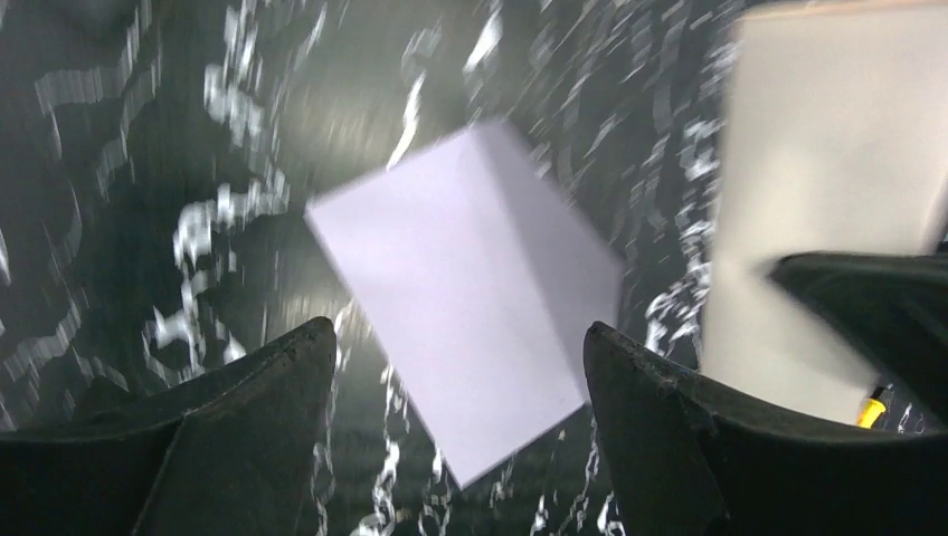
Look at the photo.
The span of the paper located at [479, 270] from edge to edge is 16.5 cm.
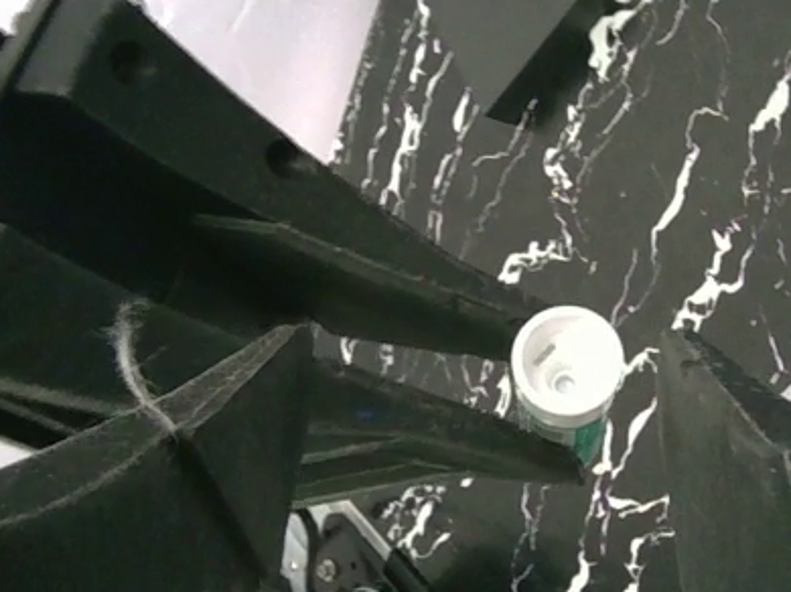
The span of the small white round cap from edge to edge is 2.0 cm.
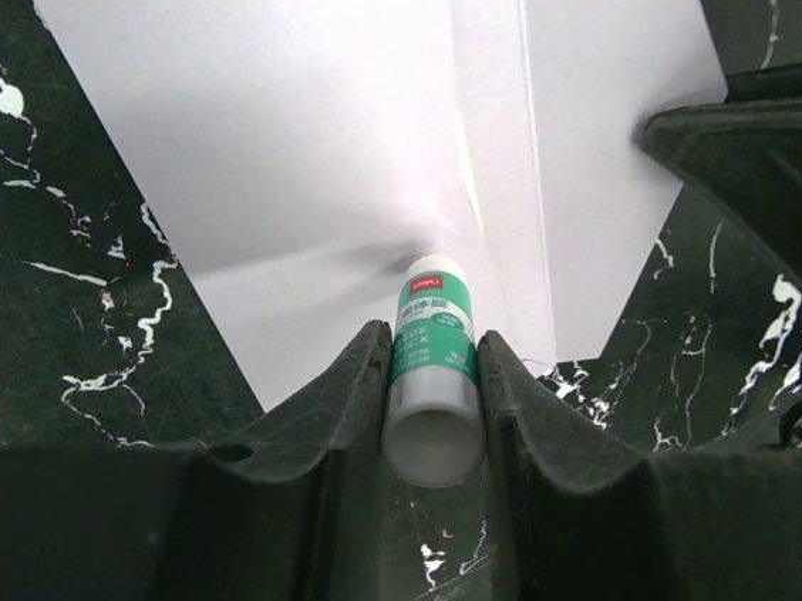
The span of the green-and-white glue stick from edge to edge is 1.7 cm.
